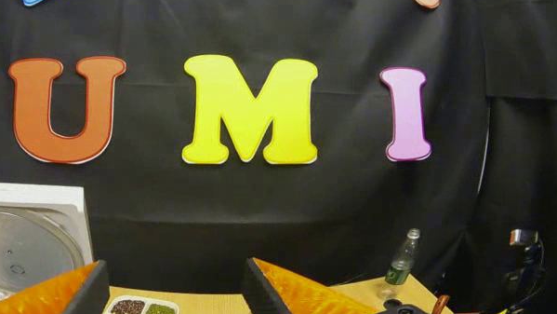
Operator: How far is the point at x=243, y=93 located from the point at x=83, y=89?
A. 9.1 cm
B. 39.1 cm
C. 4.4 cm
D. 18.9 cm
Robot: B
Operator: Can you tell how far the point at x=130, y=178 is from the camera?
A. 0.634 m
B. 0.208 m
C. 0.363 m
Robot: A
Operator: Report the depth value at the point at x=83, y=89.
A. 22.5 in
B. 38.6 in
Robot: A
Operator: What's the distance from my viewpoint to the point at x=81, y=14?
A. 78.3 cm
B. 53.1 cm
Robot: B
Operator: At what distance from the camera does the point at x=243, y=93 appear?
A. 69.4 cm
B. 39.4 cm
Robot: A
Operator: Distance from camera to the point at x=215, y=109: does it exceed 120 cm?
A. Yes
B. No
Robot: B
